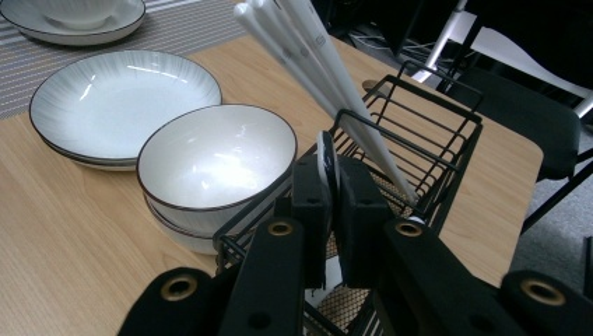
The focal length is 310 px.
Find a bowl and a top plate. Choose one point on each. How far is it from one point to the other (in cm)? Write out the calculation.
Bowl: at (217, 156), depth ≈ 26.1 cm
Top plate: at (34, 28), depth ≈ 41.6 cm
Difference in the image plane ≈ 34.4 cm
Depth difference = 41.6 - 26.1 = 15.5 cm
Total distance = √(difference in the image plane² + depth difference²) = √(34.4² + 15.5²) = 37.7 cm
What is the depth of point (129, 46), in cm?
44.7
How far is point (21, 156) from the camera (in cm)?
29.6
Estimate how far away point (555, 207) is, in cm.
127.0
